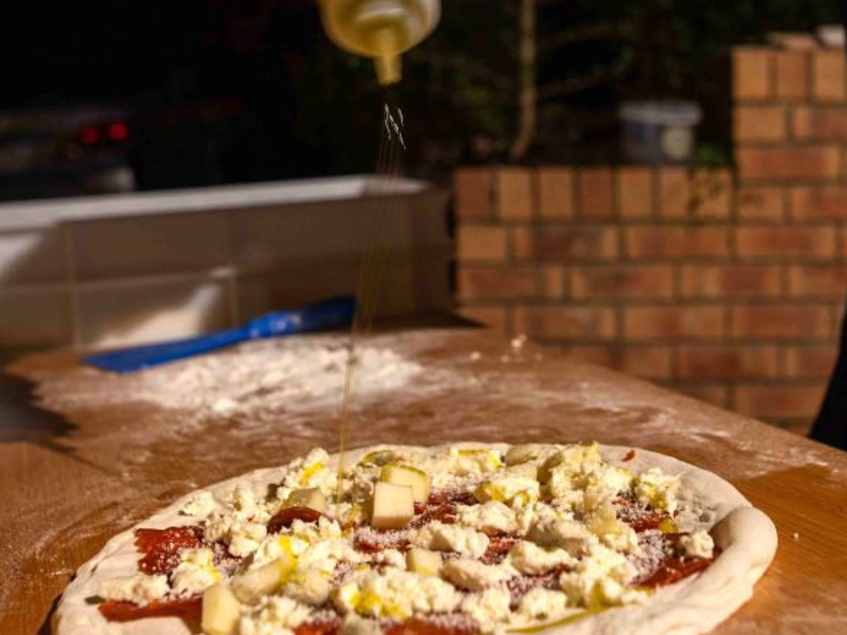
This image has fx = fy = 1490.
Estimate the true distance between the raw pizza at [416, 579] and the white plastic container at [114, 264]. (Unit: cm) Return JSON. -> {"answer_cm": 64.6}
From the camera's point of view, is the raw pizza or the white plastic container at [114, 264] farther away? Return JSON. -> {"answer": "white plastic container"}
